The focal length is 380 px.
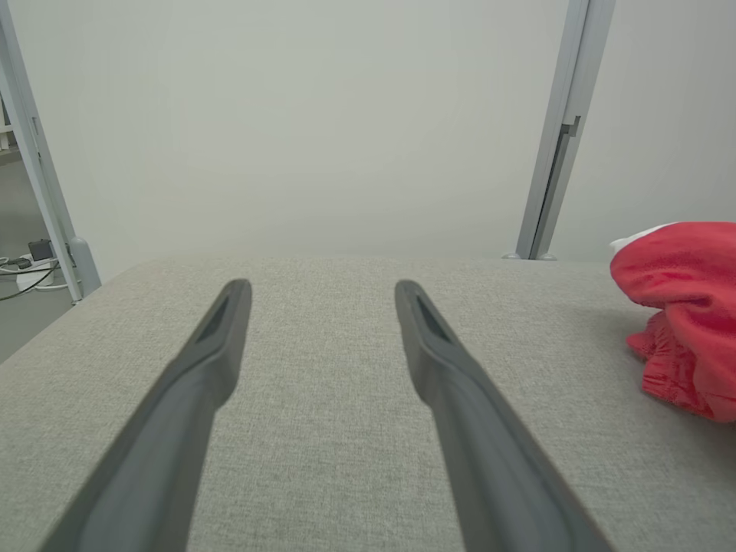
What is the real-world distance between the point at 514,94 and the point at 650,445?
0.57 meters

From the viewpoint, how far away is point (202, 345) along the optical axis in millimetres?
78

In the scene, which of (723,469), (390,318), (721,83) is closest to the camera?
(723,469)

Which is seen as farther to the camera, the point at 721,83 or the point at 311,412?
the point at 721,83

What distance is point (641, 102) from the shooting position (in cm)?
63.4

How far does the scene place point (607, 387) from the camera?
0.905 feet

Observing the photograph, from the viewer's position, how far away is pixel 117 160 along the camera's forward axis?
27.95 inches

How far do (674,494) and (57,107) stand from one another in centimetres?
100.2

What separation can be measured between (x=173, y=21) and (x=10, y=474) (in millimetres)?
687

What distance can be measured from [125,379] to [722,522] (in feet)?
1.25

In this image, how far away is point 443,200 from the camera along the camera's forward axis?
2.381ft

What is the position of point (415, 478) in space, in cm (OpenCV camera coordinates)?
(2.6, 11.4, 21.5)

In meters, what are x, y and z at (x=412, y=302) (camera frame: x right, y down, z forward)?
(0.011, 0.007, 0.096)

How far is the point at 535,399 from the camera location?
0.868ft

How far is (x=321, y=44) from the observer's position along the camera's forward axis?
60.3cm

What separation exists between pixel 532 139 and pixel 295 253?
48.4 cm

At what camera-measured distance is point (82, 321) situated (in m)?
0.35

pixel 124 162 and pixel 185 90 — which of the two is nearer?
pixel 185 90

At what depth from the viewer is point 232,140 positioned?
2.245 ft

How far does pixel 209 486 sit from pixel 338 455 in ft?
0.25

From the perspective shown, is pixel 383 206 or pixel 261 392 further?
pixel 383 206

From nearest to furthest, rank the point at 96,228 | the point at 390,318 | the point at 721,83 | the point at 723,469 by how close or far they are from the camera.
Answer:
1. the point at 723,469
2. the point at 390,318
3. the point at 721,83
4. the point at 96,228

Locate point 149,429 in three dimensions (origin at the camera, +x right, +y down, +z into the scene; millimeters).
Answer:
(-37, 26, 61)
